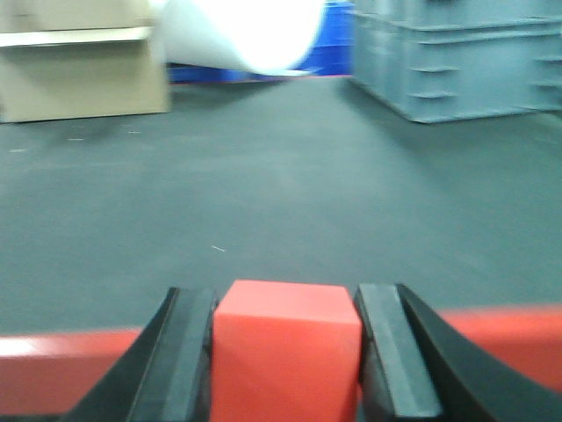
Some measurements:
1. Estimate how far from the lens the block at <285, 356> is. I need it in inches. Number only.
3.8
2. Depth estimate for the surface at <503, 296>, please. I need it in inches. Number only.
20.9
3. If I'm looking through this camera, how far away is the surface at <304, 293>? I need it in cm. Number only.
10.9
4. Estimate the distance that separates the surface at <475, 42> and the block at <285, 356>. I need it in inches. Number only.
43.0
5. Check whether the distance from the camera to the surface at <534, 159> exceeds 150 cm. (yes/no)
No
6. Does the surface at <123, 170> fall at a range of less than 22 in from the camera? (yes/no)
No
